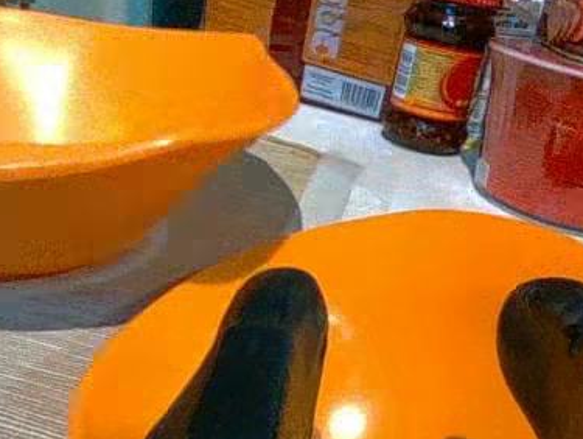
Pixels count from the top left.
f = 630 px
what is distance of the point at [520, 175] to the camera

Roughly 0.331 meters from the viewpoint.

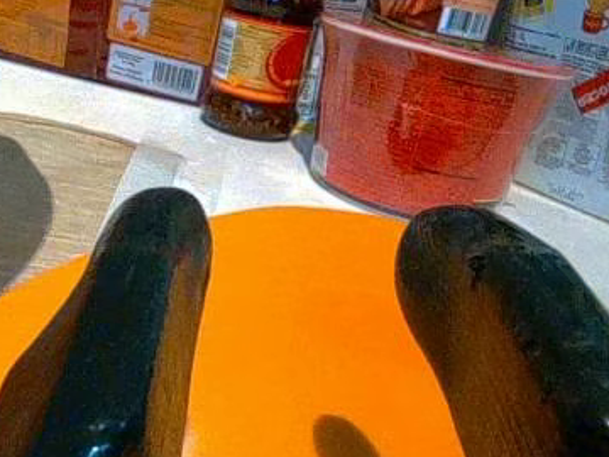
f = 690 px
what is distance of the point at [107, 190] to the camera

Roughly 0.277 meters from the viewpoint.

